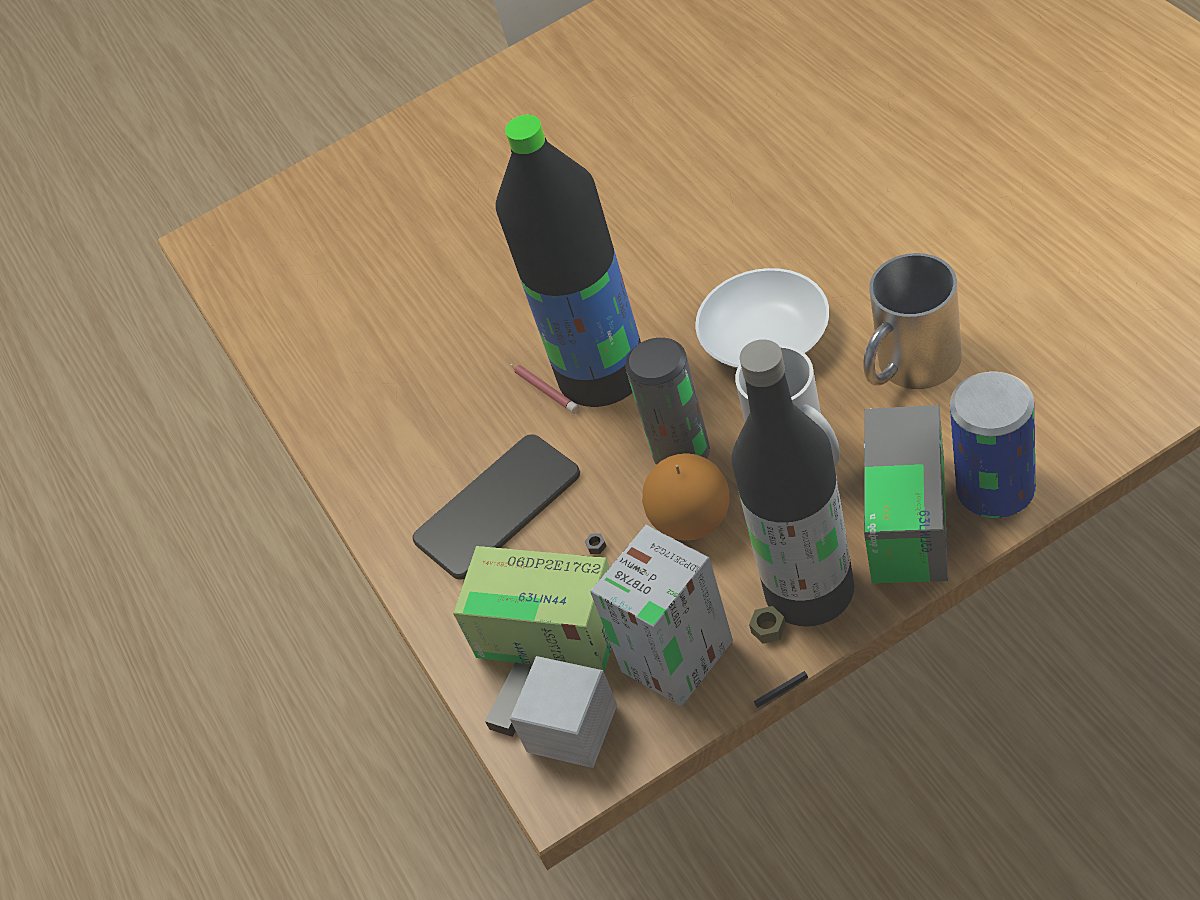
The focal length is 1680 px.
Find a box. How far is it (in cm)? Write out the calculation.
Position in the image: (533, 607)
Edges: (457, 601), (598, 613)
Apparent size = √((598 − 457)² + (613 − 601)²) = 142 px
True size ≈ 12.1 cm
Depth = focal length × true size ÷ apparent size = 1680 × 12.1 ÷ 142 = 143.2 cm
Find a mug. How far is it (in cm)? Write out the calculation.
Position in the image: (914, 337)
Edges: (912, 253), (912, 388)
Apparent size = 388 − 253 = 135 px
True size ≈ 12.1 cm
Depth = focal length × true size ÷ apparent size = 1680 × 12.1 ÷ 135 = 150.6 cm
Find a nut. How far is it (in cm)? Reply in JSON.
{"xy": [595, 539], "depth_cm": 149.1}
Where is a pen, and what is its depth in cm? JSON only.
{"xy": [545, 388], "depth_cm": 160.7}
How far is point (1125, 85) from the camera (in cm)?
170.5
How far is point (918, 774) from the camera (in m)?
2.27
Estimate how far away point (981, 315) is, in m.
1.56
